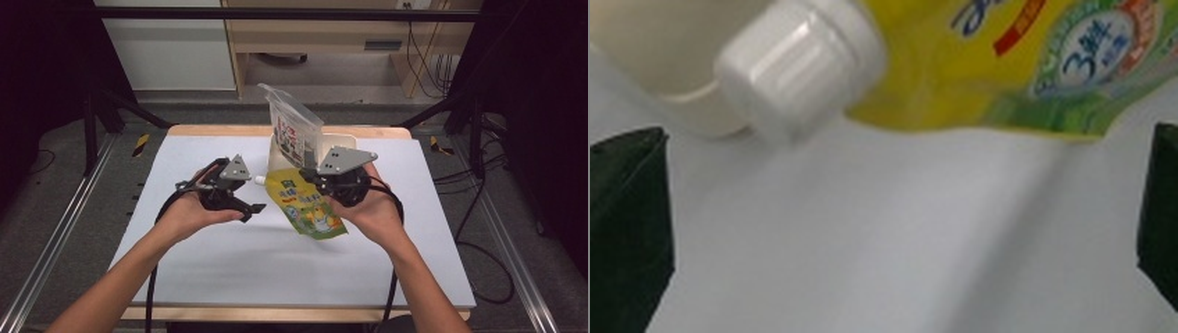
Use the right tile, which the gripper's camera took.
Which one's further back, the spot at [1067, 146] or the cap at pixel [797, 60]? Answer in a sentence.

Of the two, the spot at [1067, 146] and the cap at pixel [797, 60], the farther is the spot at [1067, 146].

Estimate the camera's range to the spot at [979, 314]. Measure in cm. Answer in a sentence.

The distance between the lens and the spot at [979, 314] is 23 centimeters.

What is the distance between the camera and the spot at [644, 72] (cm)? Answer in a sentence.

The camera is separated from the spot at [644, 72] by 28 centimeters.

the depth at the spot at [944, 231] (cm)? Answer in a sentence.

The distance from the camera to the spot at [944, 231] is 25 centimeters.

